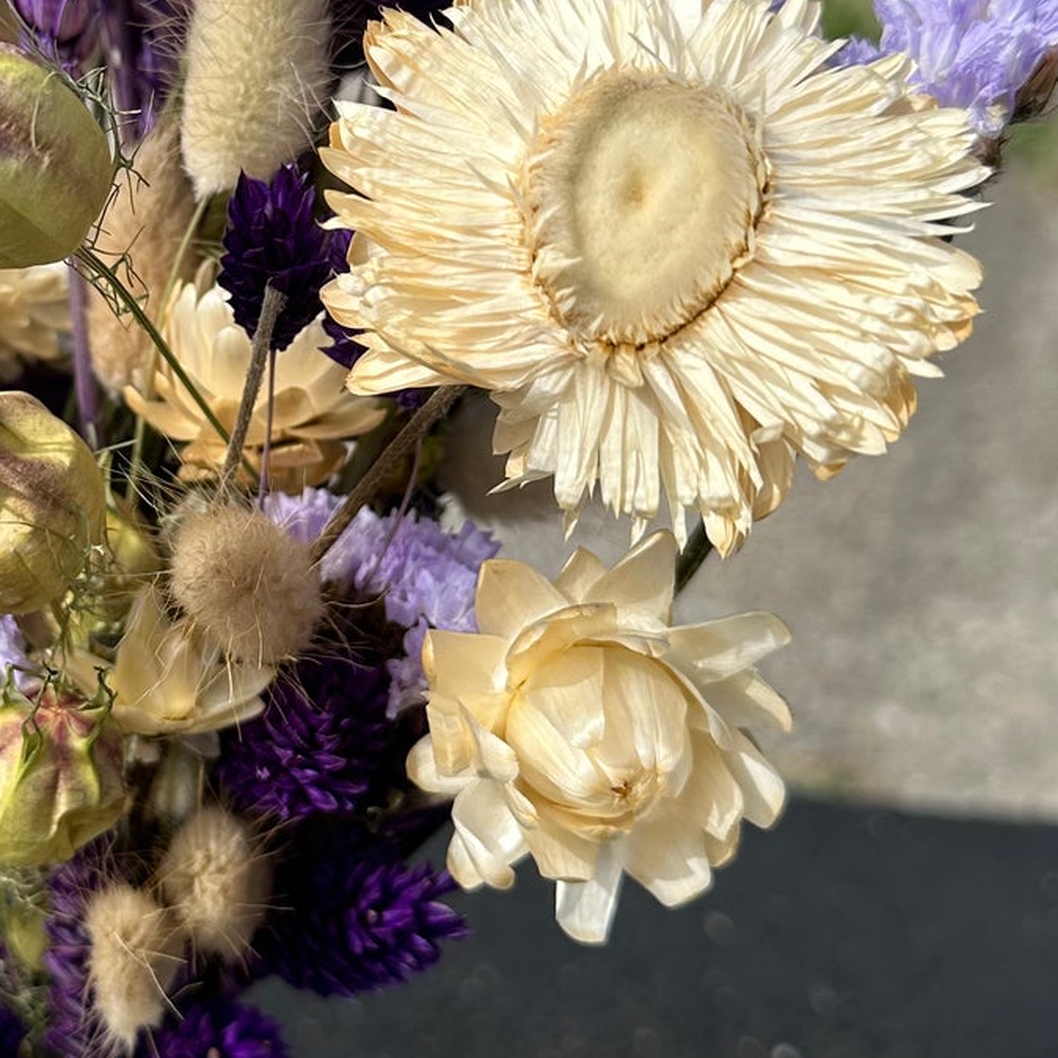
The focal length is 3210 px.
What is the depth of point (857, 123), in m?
0.34
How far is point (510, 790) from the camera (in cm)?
36.7
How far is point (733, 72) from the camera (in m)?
0.34
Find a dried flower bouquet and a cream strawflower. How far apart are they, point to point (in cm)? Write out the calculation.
Dried flower bouquet: at (288, 149), depth ≈ 36.5 cm
Cream strawflower: at (652, 231), depth ≈ 33.4 cm
Offset across the image ≈ 3.9 cm
Depth offset = 36.5 - 33.4 = 3.1 cm
Total distance = √(offset across the image² + depth offset²) = √(3.9² + 3.1²) = 5.0 cm
